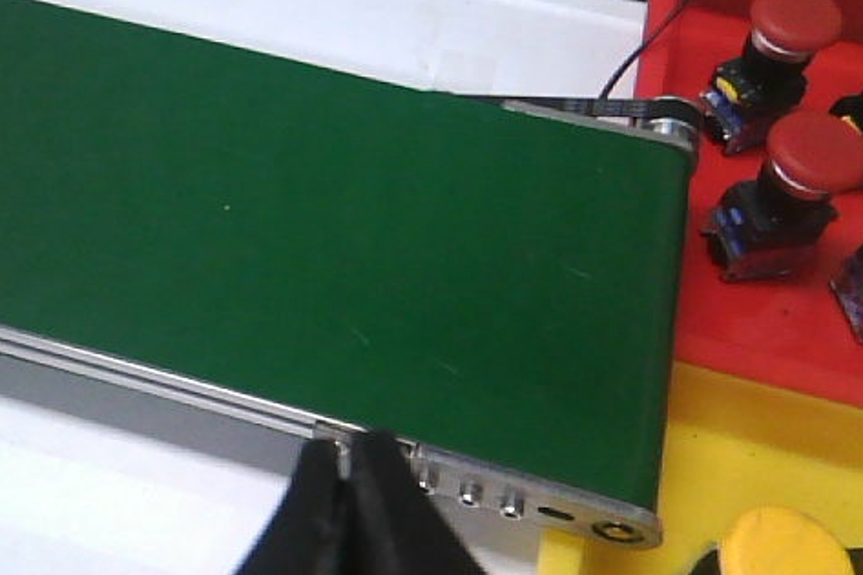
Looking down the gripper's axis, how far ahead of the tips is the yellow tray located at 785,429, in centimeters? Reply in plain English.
The forward offset of the yellow tray located at 785,429 from the gripper's fingertips along the gripper's pointing direction is 21.3 centimeters.

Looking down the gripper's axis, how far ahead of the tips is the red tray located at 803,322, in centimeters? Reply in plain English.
The forward offset of the red tray located at 803,322 from the gripper's fingertips along the gripper's pointing direction is 26.3 centimeters.

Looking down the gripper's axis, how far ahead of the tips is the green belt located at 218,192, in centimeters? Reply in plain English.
The forward offset of the green belt located at 218,192 from the gripper's fingertips along the gripper's pointing direction is 23.0 centimeters.

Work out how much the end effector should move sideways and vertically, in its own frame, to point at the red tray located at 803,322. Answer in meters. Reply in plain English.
The alignment correction needed for the red tray located at 803,322 in the gripper's own frame is 0.196 meters to the right and 0.091 meters down.

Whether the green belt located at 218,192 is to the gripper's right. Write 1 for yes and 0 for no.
0

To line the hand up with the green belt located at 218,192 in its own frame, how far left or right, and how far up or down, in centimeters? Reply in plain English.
To line the gripper up with the green belt located at 218,192 in its own frame, it should move 5.1 centimeters to the left and 2.4 centimeters down.

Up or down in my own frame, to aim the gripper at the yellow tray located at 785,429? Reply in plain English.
To aim directly at the yellow tray located at 785,429, the end effector must shift, in its own frame, down.

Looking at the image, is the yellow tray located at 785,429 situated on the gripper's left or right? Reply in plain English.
Compared with the jaws, the yellow tray located at 785,429 is off to the right.

